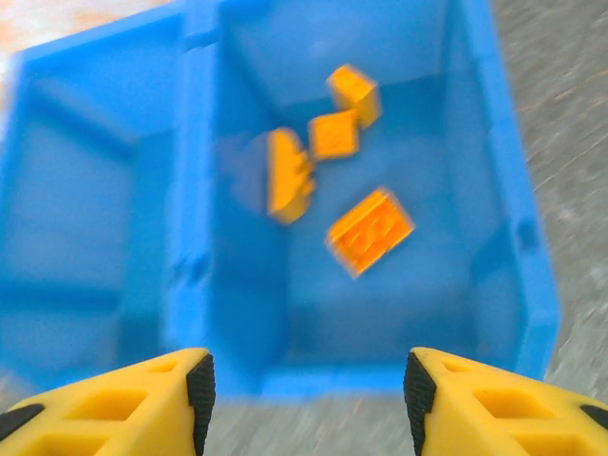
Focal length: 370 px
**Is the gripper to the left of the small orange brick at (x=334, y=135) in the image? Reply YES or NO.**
YES.

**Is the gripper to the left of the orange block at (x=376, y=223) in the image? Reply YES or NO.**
YES.

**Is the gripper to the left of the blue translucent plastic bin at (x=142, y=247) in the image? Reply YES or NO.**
NO.

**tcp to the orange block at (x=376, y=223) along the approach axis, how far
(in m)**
0.149 m.

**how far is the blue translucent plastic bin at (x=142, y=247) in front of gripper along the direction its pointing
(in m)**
0.213 m.

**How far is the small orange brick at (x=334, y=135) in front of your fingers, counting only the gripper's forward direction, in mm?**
216 mm.

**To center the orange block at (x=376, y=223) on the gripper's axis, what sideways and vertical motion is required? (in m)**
0.044 m to the right, 0.033 m down.

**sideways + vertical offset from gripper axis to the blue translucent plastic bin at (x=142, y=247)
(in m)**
0.145 m to the left, 0.087 m down.

